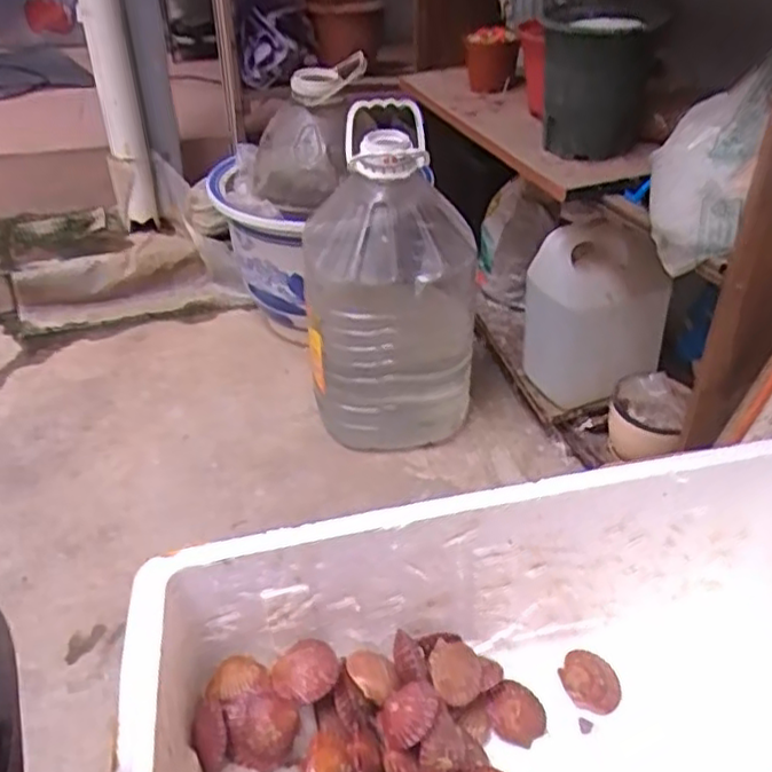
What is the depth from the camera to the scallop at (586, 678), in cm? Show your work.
Edge pixels: (590, 651), (590, 712)
True span across the line of sight ~ 6.7 cm
Span in the image = 712 - 651 = 61 px
Focal length ~ 740 px
Distance = focal length * true span / span in the image = 740 * 6.7 / 61 = 81.3 cm
